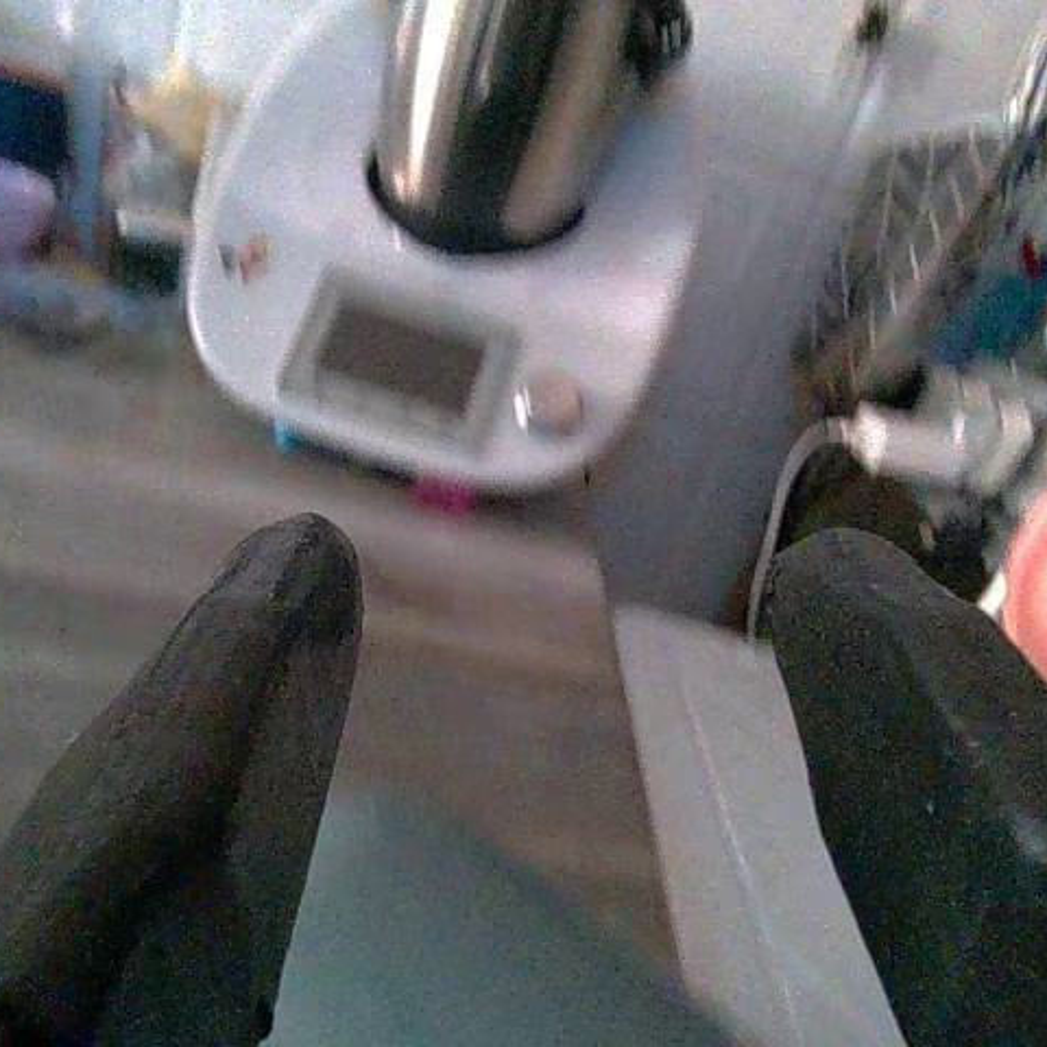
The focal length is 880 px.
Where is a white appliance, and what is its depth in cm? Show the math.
Pixel: (489, 371)
Edges: (199, 200), (679, 295)
Apparent span = √((679 − 199)² + (295 − 200)²) = 489 px
Actual span ≈ 30.1 cm
Distance = focal length × actual span / apparent span = 880 × 30.1 / 489 = 54.2 cm
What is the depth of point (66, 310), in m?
0.586
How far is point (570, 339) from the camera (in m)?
0.537
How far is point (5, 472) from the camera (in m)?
0.389
